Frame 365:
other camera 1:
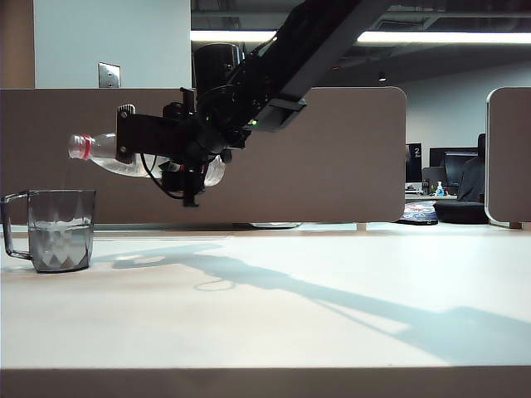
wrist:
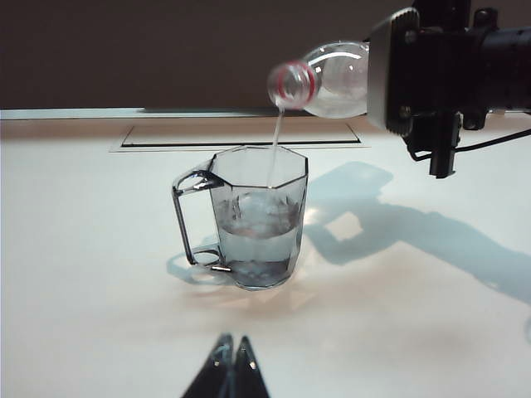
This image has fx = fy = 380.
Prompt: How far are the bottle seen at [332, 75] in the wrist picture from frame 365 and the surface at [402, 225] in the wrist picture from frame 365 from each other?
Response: 8.0 in

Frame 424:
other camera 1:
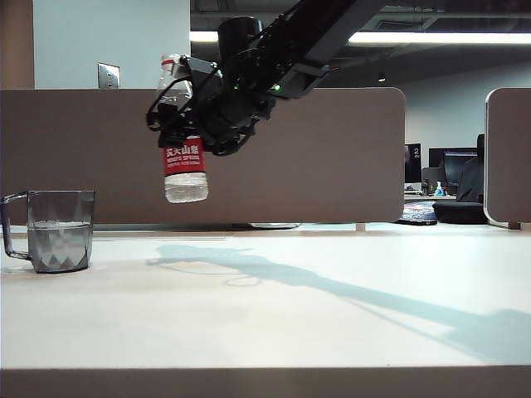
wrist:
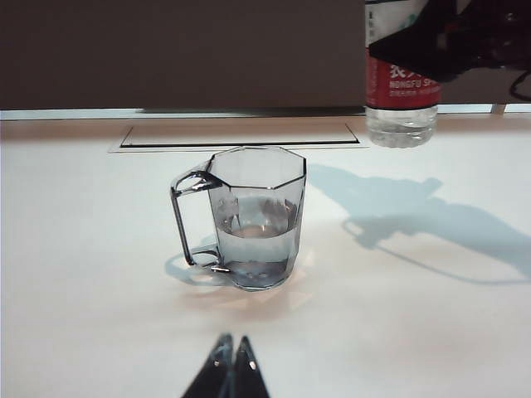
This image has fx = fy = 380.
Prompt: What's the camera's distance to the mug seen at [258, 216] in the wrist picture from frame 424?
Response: 11.0 in

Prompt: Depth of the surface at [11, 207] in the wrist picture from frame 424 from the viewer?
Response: 17.0 in

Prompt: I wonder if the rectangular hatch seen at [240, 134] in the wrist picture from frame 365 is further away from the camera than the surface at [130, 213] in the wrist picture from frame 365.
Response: yep

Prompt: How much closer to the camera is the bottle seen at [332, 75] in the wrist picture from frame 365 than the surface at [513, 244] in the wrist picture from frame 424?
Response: 4.2 in

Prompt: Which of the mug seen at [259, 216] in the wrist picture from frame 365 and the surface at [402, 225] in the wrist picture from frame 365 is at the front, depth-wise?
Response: the mug seen at [259, 216] in the wrist picture from frame 365

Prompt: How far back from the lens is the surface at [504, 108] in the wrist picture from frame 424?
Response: 28.9 in

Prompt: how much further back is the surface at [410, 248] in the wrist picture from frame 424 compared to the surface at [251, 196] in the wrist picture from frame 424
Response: 4.2 in

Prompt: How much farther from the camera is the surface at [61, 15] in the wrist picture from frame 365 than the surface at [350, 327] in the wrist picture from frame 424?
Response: 11.7 in

